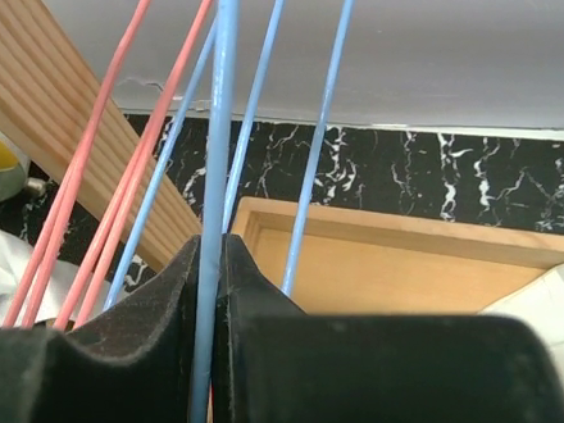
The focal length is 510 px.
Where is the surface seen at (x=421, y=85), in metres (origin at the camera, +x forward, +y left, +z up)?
(0.545, -0.148, 0.135)

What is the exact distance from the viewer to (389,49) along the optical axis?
0.510 metres

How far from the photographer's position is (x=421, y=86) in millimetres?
547

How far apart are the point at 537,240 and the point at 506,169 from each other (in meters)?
0.112

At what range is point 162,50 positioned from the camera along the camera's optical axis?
0.585 metres

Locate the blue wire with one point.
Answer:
(227, 67)

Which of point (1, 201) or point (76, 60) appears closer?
point (76, 60)

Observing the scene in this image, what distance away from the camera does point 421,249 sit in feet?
1.685

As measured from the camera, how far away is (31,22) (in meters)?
0.180

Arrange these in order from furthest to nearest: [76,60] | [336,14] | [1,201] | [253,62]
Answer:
[1,201] → [253,62] → [336,14] → [76,60]

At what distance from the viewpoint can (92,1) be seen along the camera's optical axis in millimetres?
533

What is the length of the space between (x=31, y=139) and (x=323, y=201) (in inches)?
15.87

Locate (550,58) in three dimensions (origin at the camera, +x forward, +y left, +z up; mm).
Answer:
(485, -251, 144)

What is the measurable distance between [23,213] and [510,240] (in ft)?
1.866

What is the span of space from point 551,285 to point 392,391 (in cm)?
50.2

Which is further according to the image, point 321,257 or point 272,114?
point 272,114

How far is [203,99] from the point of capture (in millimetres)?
651

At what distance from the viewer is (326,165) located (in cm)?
58.6
